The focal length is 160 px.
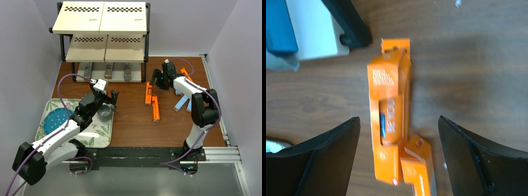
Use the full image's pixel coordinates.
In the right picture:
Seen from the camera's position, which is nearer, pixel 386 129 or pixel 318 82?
pixel 386 129

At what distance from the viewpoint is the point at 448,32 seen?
0.552 ft

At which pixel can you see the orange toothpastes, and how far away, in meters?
(389, 106), 0.194 meters

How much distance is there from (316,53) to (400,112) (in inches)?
5.25

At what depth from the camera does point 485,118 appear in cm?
18.0

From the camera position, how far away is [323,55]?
203mm

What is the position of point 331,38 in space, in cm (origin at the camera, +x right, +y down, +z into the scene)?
(-8.2, -7.5, 19.1)

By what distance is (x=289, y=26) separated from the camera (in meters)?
0.20

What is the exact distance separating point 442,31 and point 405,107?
0.10m

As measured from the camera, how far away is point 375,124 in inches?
7.90

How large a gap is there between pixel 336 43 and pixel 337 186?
0.16 meters

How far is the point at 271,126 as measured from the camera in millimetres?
352

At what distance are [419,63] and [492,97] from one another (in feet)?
0.29

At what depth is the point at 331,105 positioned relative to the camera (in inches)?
10.33

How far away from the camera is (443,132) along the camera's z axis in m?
0.13

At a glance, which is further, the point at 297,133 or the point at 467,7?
the point at 297,133

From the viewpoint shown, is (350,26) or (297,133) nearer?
(350,26)

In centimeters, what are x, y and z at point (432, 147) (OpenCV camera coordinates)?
(4.3, 6.3, 21.6)
